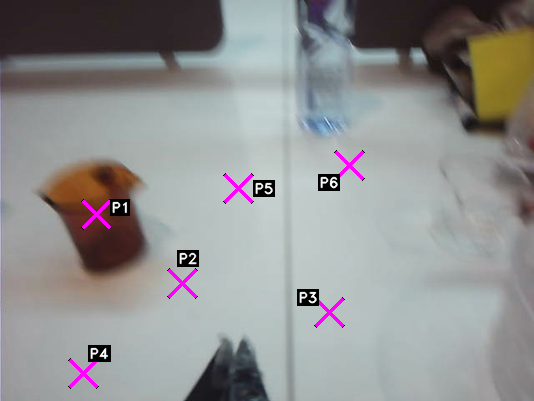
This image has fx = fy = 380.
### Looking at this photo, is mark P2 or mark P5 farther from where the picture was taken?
mark P5

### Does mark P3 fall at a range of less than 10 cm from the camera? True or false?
false

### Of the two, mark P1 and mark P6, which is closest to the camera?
mark P1

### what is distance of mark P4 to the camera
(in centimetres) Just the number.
22.6

